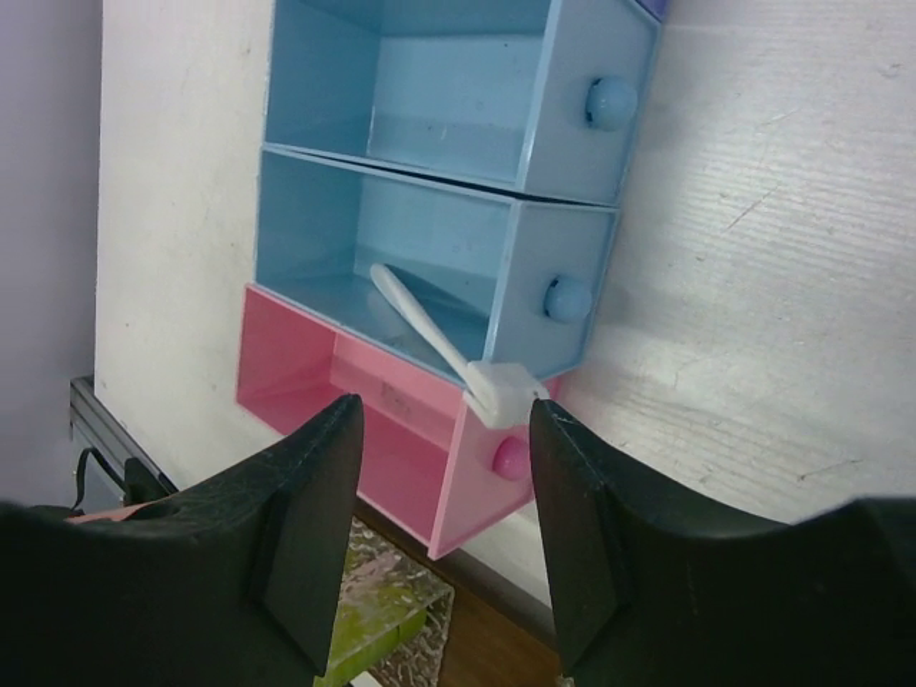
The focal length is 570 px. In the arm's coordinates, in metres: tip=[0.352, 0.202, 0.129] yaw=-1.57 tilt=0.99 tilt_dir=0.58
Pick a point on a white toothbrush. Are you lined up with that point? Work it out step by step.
White toothbrush: at (501, 394)
Going straight down, the gripper lands at: (545, 387)
Offset right in the image ≈ -0.006 m
Offset up in the image ≈ -0.001 m
Image right, in the arm's axes = (cos(yaw), sin(yaw)) = (cos(-1.57), sin(-1.57)) = (0.001, -1.000)
Image up, in the arm's axes = (-sin(yaw), cos(yaw)) = (1.000, 0.001)
Move = offset right × image right + offset up × image up = -0.006 × (0.001, -1.000) + (-0.001) × (1.000, 0.001) = (-0.001, 0.006) m
New position = tip + move = (0.352, 0.202) + (-0.001, 0.006) = (0.351, 0.208) m
Distance to move = √((-0.001)² + 0.006²) = 0.006 m
Lined up (within 0.02 m)? 0.006 < 0.02, so yes
